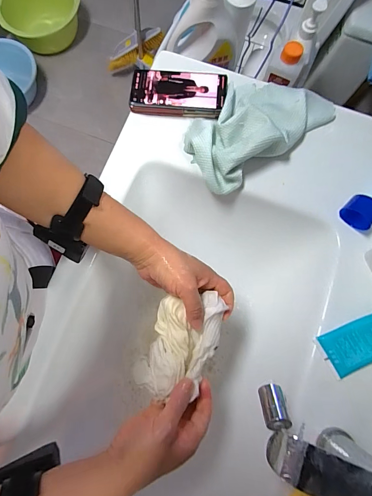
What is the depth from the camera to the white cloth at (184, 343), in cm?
39.2
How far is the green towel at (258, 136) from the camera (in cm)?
48.2
